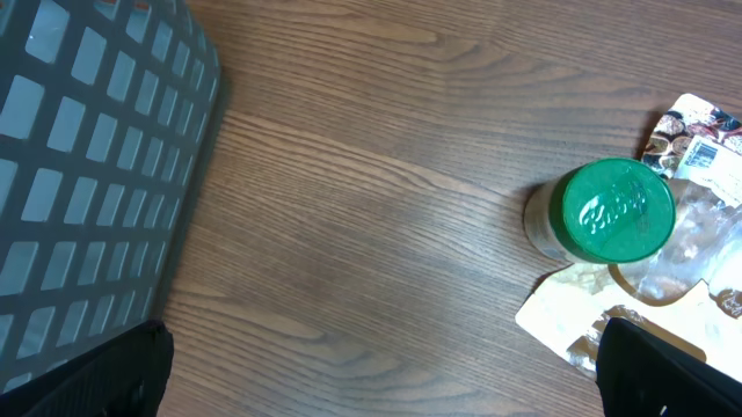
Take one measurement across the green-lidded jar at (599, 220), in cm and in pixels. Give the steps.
Physical size ≈ 6.2 cm
Edges: (599, 160), (599, 262)
Apparent size = 262 - 160 = 102 px
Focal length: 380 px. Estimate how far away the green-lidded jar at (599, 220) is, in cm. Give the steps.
Distance from the camera = focal length * physical size / apparent size = 380 * 6.2 / 102 = 23.1 cm
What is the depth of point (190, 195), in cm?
33.4
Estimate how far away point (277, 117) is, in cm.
34.8
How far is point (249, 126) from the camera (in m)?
0.350
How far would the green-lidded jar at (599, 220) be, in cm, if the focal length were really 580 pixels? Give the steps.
Distance from the camera = focal length * physical size / apparent size = 580 * 6.2 / 102 = 35.3 cm
